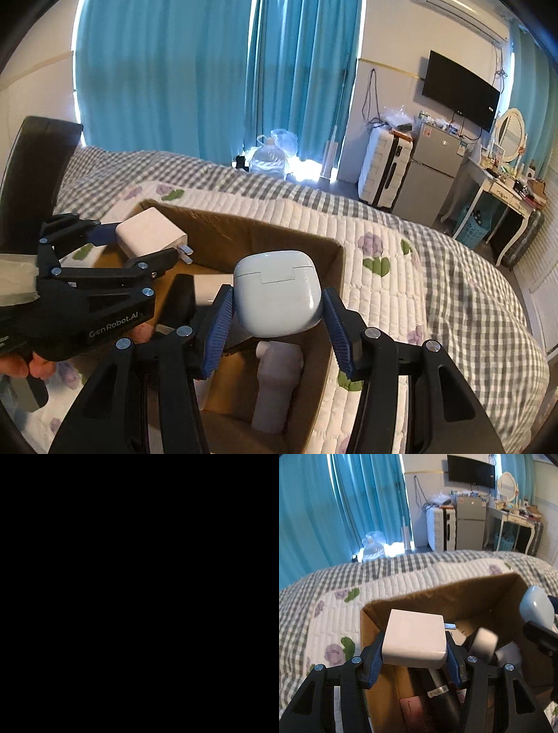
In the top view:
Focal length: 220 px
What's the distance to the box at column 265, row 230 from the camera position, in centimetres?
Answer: about 19.4 cm
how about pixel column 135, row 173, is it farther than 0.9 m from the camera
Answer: no
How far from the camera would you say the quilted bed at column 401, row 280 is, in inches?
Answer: about 10.7 in
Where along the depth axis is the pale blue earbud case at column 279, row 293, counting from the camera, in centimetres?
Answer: about 10.6 cm
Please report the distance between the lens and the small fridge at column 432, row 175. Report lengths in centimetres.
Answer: about 123.6 cm
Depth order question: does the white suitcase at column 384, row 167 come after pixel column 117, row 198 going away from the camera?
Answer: yes
